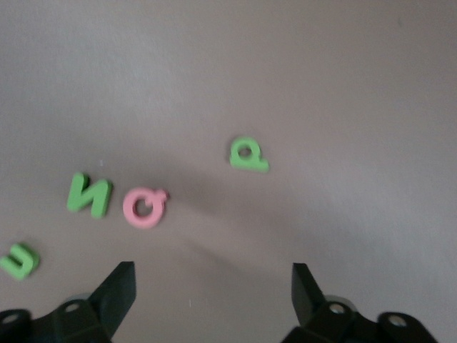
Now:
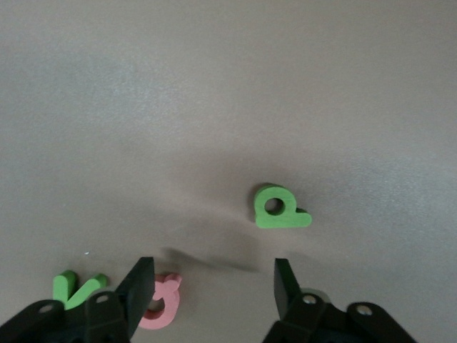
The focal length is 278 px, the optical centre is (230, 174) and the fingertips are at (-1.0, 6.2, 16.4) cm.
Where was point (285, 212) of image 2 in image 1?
[252, 159]
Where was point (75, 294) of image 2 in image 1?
[88, 190]
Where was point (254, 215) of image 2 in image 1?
[229, 157]
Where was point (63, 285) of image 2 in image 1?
[80, 181]
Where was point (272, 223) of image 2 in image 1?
[242, 165]
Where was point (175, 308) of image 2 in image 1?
[160, 215]
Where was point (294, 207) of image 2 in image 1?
[258, 155]
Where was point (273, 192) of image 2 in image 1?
[246, 141]
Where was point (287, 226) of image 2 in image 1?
[252, 169]
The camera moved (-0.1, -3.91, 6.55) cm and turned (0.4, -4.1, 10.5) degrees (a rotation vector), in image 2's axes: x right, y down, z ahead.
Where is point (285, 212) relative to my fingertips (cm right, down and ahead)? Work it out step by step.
Match in image 1: (252, 159)
Lens distortion: small
Without the rotation = (252, 159) rotated by (-0.4, 4.1, -10.5) degrees = (269, 155)
Disparity in y = 155 − 212 = -57 px
Pixels from centre = 155 − 174 = -19 px
Depth = (focal length × move down − pixels from centre × move ahead) / disparity = (278 × (-3.91) − (-19) × 6.55) / (-57) = (-1086.98 − (-124.45)) / (-57) = -962.53 / (-57) = 16.9 cm
Right of the camera = (x − centre x) × depth / focal length = (285 − 230) × 16.9 / 278 = 3.3 cm
Down from the camera = (y − centre y) × depth / focal length = (212 − 174) × 16.9 / 278 = 2.3 cm
From the fingertips = (right, down, depth) − fingertips = (3.3, 2.3, 16.9) − (-1.0, 6.2, 16.4) = (4.3, -3.9, 0.5) cm
Would closing now pinch that exact spot? no
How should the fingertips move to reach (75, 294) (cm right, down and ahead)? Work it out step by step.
Match in image 1: (88, 190)
Lens distortion: small
Without the rotation = (88, 190) rotated by (-0.4, 4.1, -10.5) degrees = (117, 214)
Disparity in y = 214 − 294 = -80 px
Pixels from centre = 214 − 174 = 40 px
Depth = (focal length × move down − pixels from centre × move ahead) / disparity = (278 × (-3.91) − 40 × 6.55) / (-80) = (-1086.98 − 262) / (-80) = -1348.98 / (-80) = 16.9 cm
Right of the camera ≈ -9.6 cm
Down from the camera ≈ 7.4 cm
From the fingertips = (right, down, depth) − fingertips = (-9.6, 7.4, 16.9) − (-1.0, 6.2, 16.4) = (-8.6, 1.2, 0.5) cm
Would closing now pinch that exact spot? no
